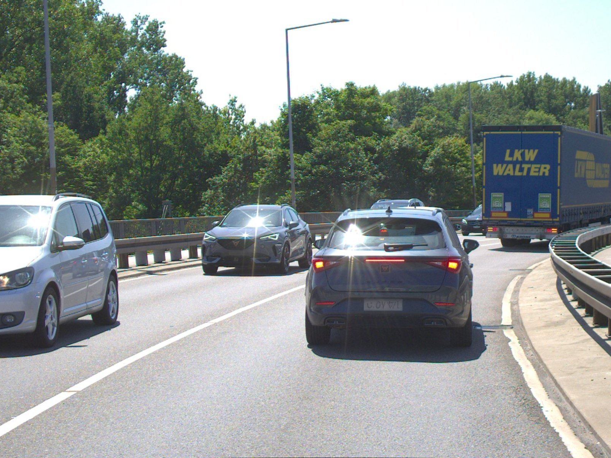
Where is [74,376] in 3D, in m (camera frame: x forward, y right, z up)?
(11.44, -2.02, -1.28)

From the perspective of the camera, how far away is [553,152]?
137 feet

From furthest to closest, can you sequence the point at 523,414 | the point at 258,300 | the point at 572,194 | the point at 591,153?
1. the point at 591,153
2. the point at 572,194
3. the point at 258,300
4. the point at 523,414

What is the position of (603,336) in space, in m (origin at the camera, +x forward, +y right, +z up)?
(13.47, 3.07, -1.10)

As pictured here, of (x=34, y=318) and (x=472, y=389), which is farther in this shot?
(x=34, y=318)

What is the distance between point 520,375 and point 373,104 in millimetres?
67548

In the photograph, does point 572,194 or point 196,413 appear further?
point 572,194

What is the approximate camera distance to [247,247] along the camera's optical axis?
92.1 ft

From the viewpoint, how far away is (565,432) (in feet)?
27.7

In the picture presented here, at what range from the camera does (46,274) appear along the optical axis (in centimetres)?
1389

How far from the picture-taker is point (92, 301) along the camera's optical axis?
15.0 meters

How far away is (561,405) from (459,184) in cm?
6614

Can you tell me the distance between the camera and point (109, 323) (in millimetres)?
16596

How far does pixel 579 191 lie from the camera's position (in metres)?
42.8

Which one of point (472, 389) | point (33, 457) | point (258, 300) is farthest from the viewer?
point (258, 300)

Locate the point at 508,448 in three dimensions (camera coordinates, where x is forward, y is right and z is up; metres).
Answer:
(8.24, 1.28, -1.37)

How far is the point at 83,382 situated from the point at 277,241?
56.1 ft

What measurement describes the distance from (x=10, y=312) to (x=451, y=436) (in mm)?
6304

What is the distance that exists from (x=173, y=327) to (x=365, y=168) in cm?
5928

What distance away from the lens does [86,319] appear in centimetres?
1490

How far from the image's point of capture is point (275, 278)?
1030 inches

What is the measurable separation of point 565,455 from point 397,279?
4866 millimetres

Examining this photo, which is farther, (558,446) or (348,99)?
(348,99)
